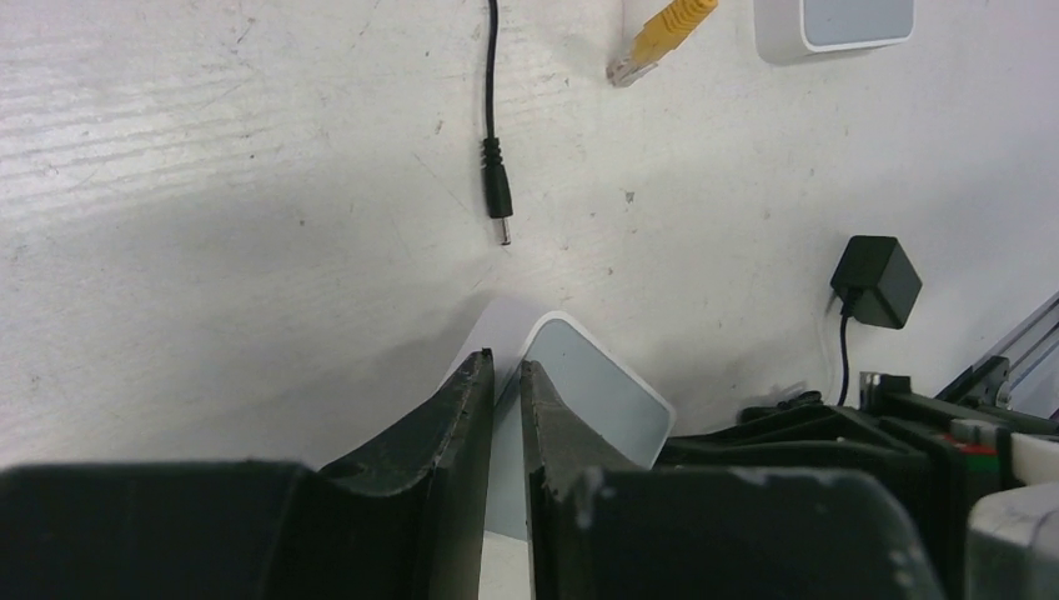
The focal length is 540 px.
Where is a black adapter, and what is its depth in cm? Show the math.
Pixel: (877, 284)
Endpoints: (860, 321), (895, 239)
Apparent size = sqrt((895 - 860)^2 + (321 - 239)^2) = 89 px
True size ≈ 5.2 cm
Depth = focal length * true size / apparent size = 540 * 5.2 / 89 = 31.6 cm
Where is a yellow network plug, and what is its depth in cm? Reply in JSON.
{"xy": [671, 25], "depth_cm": 17.9}
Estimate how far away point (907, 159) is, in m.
0.341
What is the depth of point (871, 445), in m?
0.169
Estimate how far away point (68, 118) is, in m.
0.124
